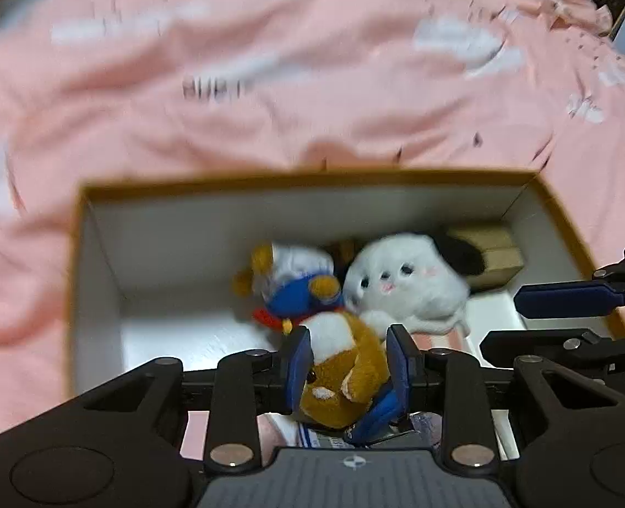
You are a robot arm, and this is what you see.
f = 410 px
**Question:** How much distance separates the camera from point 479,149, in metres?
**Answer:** Looks like 0.398m.

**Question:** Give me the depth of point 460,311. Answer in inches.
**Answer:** I'd say 9.7in.

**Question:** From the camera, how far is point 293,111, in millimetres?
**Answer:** Point 293,111 sits about 366mm away.

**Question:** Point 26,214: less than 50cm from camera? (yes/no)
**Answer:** Yes

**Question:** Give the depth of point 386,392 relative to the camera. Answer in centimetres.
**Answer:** I'd say 20.7cm.

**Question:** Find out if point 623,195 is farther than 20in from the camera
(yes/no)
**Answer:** No

